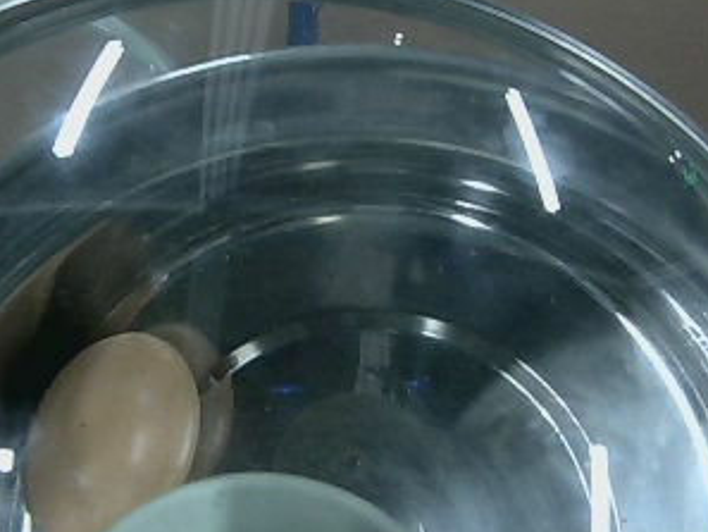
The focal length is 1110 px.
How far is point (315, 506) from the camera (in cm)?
18.5
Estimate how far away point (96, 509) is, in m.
0.271
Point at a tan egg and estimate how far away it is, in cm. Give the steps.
Pixel: (118, 421)
Edge pixels: (24, 490), (191, 376)
Apparent span = √((191 − 24)² + (490 − 376)²) = 202 px
Real span ≈ 4.9 cm
Distance from the camera = focal length × real span ÷ apparent span = 1110 × 4.9 ÷ 202 = 26.9 cm
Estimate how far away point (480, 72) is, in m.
0.220
